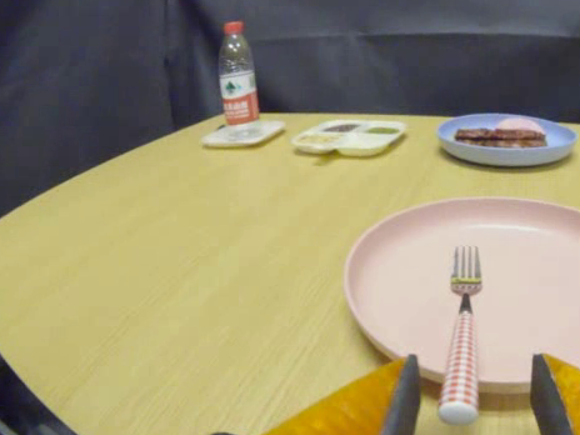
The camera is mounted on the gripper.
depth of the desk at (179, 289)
Roughly 30.2 centimetres.
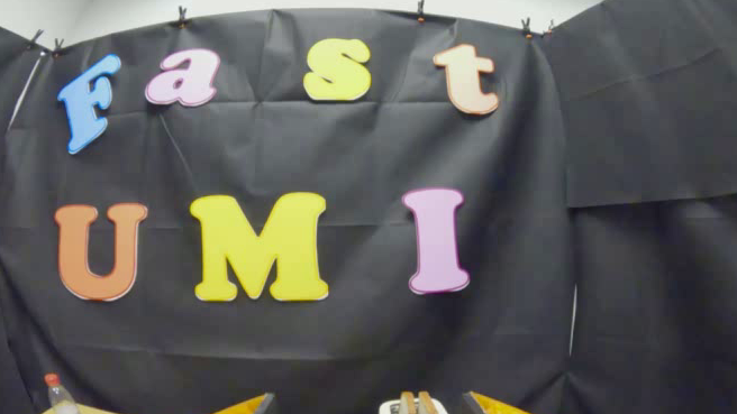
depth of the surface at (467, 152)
Roughly 96.6 centimetres.
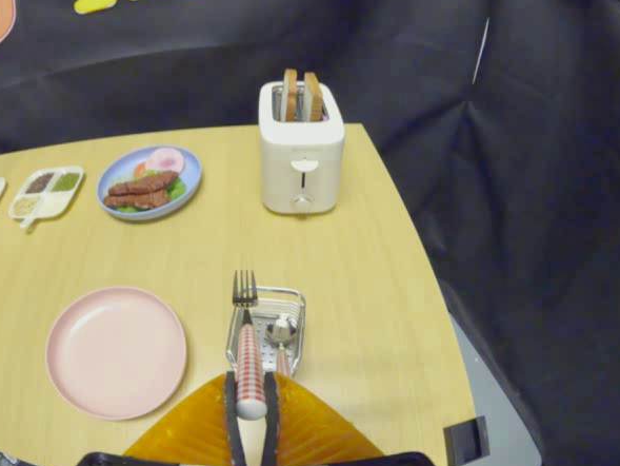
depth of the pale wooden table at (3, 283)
Roughly 39.2 centimetres.
